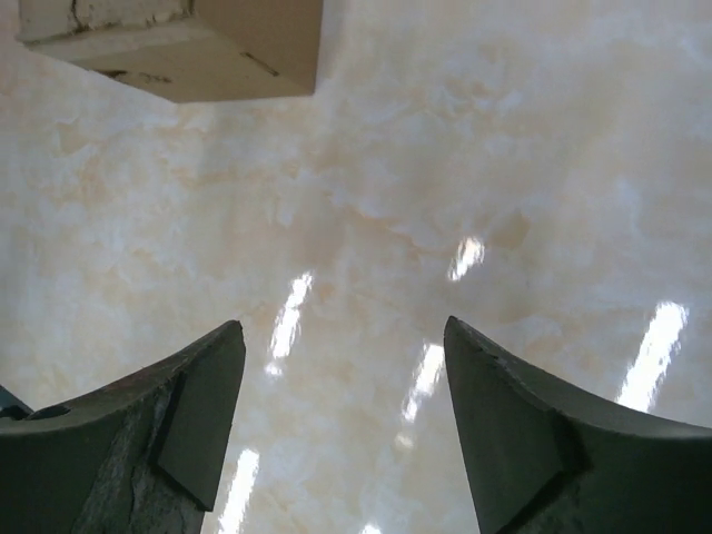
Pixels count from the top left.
Is the box near <184, 50> sitting left or right of the fingertips?
left
